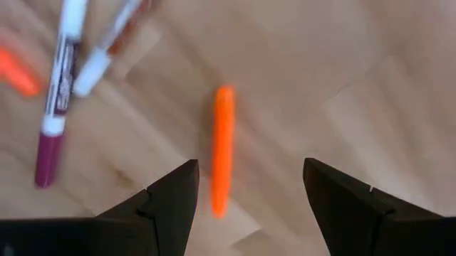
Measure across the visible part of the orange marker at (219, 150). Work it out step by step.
Actual size: about 1.3 cm
Opposite edges: (213, 150), (232, 151)
Size in the image = sqrt((232 - 213)^2 + (151 - 150)^2) = 19 px
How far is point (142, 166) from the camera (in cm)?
17.1
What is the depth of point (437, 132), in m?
0.153
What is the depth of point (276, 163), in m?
0.167
